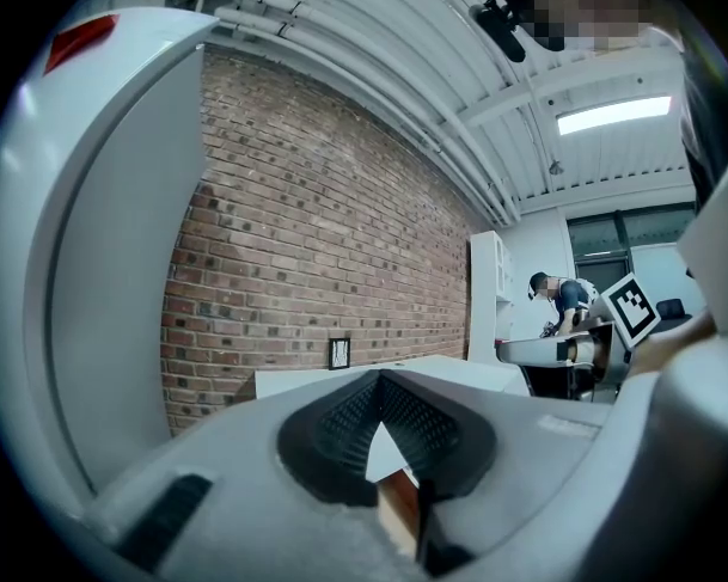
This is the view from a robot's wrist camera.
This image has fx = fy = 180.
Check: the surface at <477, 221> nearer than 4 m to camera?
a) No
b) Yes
b
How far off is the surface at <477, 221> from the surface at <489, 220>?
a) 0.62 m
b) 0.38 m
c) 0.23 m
a
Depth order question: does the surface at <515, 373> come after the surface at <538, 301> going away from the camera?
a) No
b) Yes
a
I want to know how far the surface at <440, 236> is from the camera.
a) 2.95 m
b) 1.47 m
b
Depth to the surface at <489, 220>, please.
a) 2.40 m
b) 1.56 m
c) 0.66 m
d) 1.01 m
a
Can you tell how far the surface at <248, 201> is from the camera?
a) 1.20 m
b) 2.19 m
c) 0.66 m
c
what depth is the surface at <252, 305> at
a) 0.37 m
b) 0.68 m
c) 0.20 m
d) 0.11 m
b
